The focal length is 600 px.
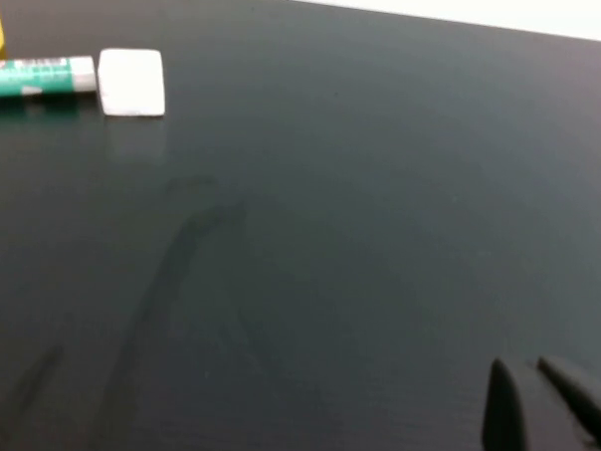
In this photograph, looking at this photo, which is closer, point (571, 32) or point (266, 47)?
point (266, 47)

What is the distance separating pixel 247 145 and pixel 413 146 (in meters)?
0.086

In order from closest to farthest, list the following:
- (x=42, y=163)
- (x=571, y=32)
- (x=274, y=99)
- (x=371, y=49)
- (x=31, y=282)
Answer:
(x=31, y=282) < (x=42, y=163) < (x=274, y=99) < (x=371, y=49) < (x=571, y=32)

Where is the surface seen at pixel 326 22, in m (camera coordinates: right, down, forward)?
(0.018, -0.141, 0.421)

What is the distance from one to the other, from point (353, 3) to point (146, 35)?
0.169 meters

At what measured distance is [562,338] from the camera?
0.734ft

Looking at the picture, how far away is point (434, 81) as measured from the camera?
372 mm

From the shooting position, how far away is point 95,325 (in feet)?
0.655

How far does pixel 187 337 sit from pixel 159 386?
21mm

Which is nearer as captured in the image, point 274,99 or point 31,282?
point 31,282

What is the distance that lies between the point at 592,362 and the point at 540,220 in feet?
0.259

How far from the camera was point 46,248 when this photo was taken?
0.223m

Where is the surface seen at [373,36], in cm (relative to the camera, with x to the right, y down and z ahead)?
(4.9, -12.8, 41.1)

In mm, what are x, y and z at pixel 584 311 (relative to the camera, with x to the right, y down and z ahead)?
(110, 33, 236)

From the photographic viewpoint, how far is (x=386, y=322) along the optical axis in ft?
0.716

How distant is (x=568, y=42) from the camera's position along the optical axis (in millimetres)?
448

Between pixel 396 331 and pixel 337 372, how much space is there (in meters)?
0.030

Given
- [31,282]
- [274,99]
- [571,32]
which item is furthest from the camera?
[571,32]

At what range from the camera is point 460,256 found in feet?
0.824

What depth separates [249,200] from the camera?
0.261 meters

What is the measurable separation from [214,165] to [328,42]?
0.531 feet

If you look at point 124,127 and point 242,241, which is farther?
point 124,127

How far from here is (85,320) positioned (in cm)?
20.1
